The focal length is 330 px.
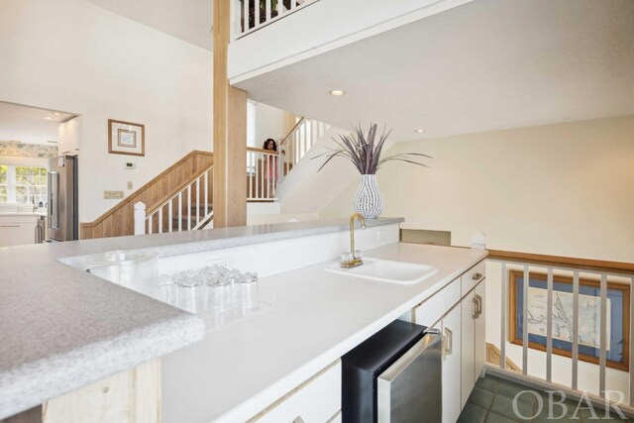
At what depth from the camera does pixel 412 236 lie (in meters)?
5.17

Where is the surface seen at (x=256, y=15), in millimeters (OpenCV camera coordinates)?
(-414, -1333, 2215)

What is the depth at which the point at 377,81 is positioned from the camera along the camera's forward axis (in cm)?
238

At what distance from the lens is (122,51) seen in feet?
14.0

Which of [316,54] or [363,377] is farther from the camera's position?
[316,54]

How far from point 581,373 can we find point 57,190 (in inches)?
276

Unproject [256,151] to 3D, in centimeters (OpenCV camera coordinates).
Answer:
(-95, -94, 506)

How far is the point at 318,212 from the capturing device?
6.25m

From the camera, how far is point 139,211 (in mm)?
3590

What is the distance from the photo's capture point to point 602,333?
6.47 feet

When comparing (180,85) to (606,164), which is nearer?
(606,164)

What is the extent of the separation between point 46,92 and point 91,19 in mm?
1108

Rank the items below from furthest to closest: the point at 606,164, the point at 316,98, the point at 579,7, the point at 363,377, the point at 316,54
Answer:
the point at 606,164 → the point at 316,98 → the point at 316,54 → the point at 579,7 → the point at 363,377

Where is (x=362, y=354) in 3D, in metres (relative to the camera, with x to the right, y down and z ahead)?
(0.14, 0.45, 1.03)

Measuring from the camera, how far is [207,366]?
697mm

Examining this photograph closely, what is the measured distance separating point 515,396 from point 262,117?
6210 millimetres

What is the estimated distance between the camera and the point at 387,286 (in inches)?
52.3

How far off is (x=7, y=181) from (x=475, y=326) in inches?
325

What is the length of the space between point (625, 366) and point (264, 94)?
476 cm

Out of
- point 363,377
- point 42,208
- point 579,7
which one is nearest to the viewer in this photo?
point 363,377

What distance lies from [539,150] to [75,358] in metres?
4.78

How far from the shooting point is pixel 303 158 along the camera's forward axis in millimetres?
5031
